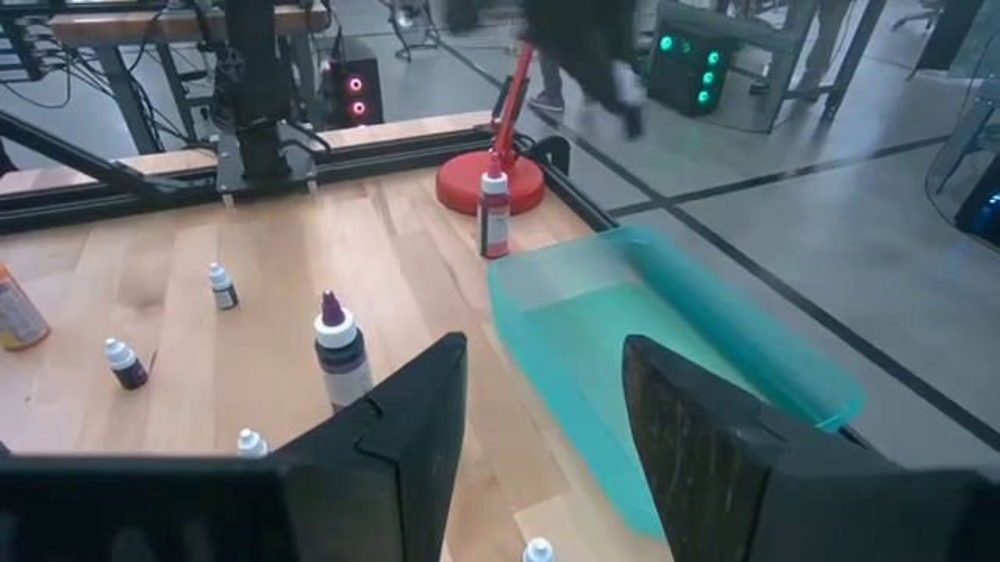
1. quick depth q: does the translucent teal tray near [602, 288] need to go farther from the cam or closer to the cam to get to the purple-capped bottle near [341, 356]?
closer
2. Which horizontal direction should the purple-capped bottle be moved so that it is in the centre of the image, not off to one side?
right
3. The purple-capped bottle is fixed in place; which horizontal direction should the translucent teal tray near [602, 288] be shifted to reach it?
left
